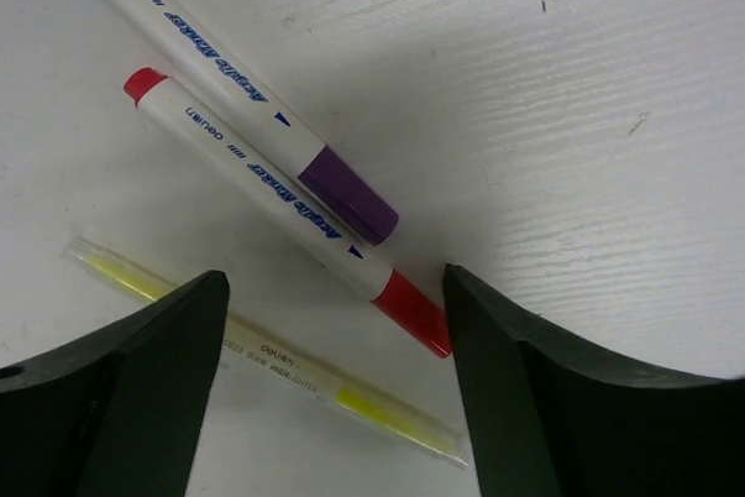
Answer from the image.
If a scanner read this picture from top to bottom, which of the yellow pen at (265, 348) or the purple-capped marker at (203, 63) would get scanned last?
The yellow pen.

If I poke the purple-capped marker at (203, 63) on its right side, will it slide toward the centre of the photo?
No.

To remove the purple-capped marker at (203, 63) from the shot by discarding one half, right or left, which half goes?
Left.

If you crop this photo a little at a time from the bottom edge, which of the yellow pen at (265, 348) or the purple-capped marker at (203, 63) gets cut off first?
The yellow pen.

